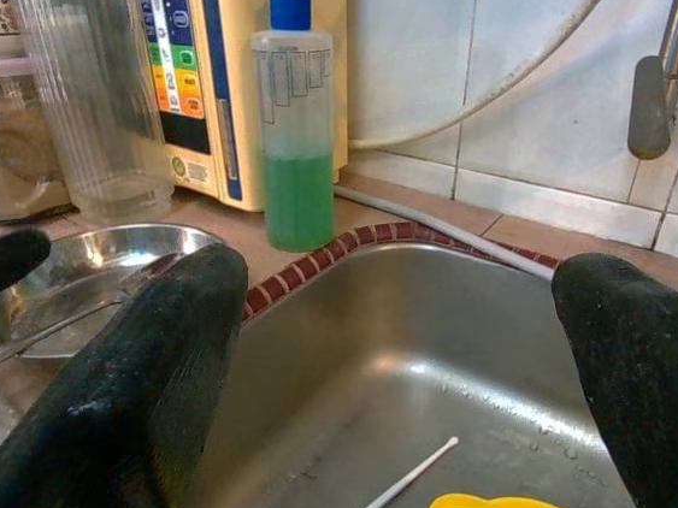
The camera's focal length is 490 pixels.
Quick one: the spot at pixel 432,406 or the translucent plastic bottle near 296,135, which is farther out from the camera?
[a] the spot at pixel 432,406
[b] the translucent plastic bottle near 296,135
a
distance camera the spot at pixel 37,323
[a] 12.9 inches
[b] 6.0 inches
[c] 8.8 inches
a
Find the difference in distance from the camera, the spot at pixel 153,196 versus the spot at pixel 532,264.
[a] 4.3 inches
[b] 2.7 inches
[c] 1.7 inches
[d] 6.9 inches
b
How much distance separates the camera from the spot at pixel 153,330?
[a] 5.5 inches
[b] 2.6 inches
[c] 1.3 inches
b
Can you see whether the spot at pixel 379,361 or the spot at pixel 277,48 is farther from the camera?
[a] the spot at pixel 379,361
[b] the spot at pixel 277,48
a
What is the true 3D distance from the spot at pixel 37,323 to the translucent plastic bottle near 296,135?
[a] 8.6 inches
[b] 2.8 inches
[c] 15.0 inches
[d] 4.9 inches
a
